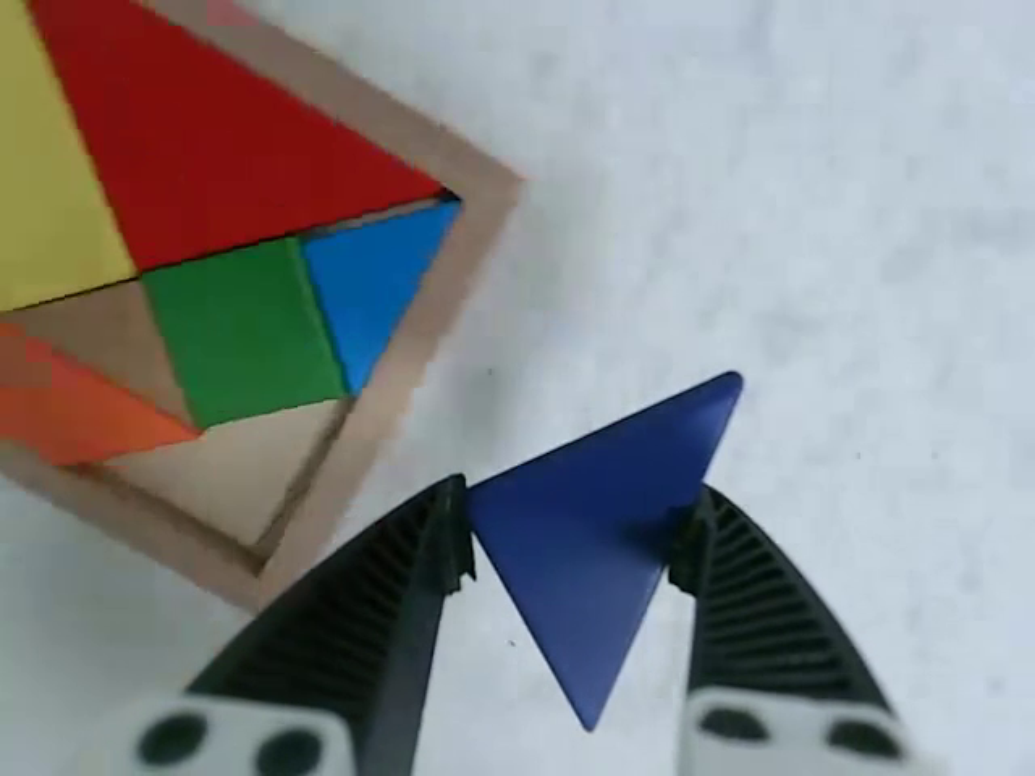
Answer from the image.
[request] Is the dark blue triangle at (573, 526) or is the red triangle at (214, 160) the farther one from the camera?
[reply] The red triangle is the farther one.
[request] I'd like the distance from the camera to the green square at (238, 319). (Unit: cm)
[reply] I'd say 15 cm.
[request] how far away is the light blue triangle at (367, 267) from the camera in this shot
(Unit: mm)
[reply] Close to 147 mm.
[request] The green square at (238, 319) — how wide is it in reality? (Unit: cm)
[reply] 3 cm
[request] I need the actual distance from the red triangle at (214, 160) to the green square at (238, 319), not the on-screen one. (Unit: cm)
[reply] Somewhere around 3 cm.
